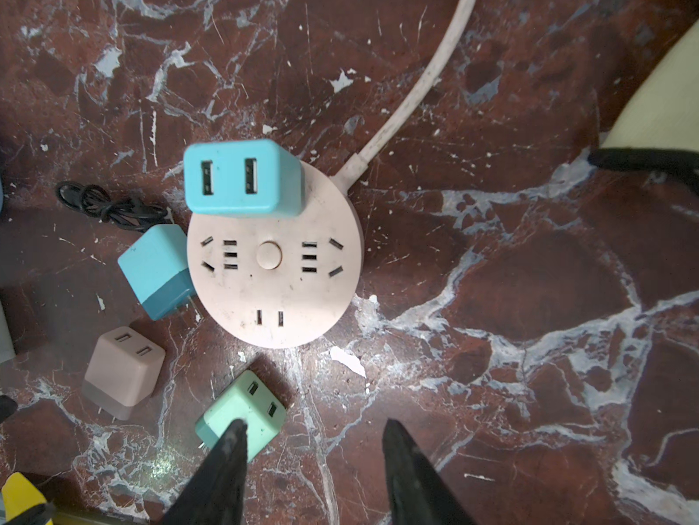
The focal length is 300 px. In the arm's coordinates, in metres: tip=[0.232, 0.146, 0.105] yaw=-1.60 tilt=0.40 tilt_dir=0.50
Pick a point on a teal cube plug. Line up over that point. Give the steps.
Teal cube plug: at (248, 401)
Spot straight below the gripper: (346, 329)
Error right in the image ≈ -0.058 m
Error up in the image ≈ -0.041 m
Image right, in the arm's axes = (cos(yaw), sin(yaw)) = (cos(-1.60), sin(-1.60)) = (-0.029, -1.000)
Image up, in the arm's axes = (-sin(yaw), cos(yaw)) = (1.000, -0.029)
Move = error right × image right + error up × image up = -0.058 × (-0.029, -1.000) + (-0.041) × (1.000, -0.029) = (-0.039, 0.059) m
New position = tip + move = (0.232, 0.146) + (-0.039, 0.059) = (0.193, 0.205) m
Distance to move = √((-0.039)² + 0.059²) = 0.071 m
Lined up before the move (within 0.02 m)? 0.071 ≥ 0.02, so no
